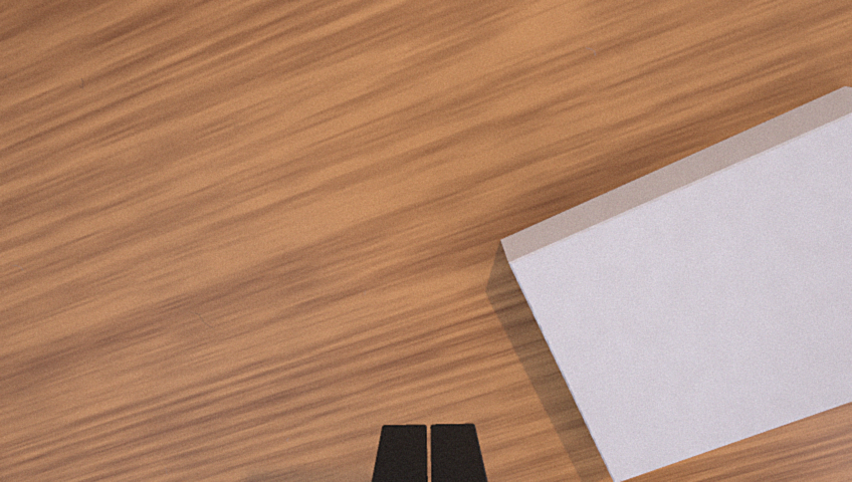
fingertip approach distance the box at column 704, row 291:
0.104m
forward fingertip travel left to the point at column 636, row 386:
0.105m
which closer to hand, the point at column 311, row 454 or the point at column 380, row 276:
the point at column 380, row 276
